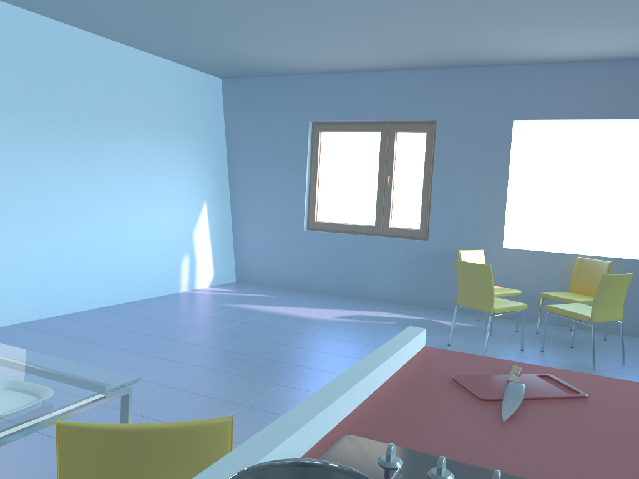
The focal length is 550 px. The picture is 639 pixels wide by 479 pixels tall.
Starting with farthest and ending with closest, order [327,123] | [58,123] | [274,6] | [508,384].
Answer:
[327,123]
[58,123]
[274,6]
[508,384]

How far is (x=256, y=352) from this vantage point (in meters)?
3.97

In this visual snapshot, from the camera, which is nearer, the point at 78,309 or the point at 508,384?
the point at 508,384

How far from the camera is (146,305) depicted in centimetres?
529

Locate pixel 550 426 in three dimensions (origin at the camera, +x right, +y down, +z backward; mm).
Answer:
(440, 357, -1053)

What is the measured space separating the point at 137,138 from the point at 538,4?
3.77 meters

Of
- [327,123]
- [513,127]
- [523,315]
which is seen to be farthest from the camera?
[327,123]

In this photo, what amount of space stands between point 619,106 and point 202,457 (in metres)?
5.16

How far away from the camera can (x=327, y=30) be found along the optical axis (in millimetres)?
4572

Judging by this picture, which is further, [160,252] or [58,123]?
[160,252]

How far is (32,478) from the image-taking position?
2161mm

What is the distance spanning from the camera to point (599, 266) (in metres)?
4.93

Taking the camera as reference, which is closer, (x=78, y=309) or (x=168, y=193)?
(x=78, y=309)

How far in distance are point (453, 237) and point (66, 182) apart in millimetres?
3719

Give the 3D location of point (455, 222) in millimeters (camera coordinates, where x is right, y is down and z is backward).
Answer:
(1403, -177, -5719)

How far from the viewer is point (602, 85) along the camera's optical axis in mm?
5078

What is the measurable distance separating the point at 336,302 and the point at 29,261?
2962mm

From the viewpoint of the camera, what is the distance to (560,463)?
91cm

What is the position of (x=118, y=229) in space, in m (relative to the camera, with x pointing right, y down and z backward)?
(-1.90, -0.09, -5.21)

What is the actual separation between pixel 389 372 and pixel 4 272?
3.96m

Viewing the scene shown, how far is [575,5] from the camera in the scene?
3.68 metres

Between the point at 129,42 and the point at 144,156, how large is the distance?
1087 mm

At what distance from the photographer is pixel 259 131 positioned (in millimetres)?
6650
